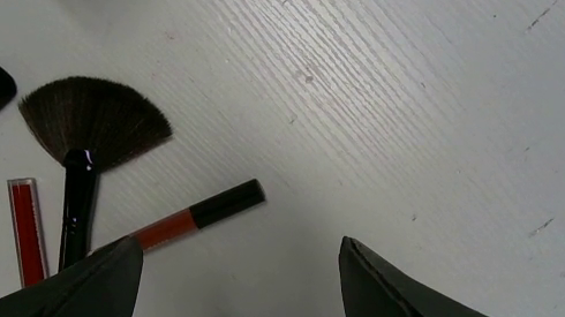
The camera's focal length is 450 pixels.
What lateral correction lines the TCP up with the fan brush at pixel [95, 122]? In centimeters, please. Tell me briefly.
Just about 8.1 cm to the left.

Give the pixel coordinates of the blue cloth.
This image doesn't seem to have a blue cloth in it.

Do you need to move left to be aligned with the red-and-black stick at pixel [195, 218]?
yep

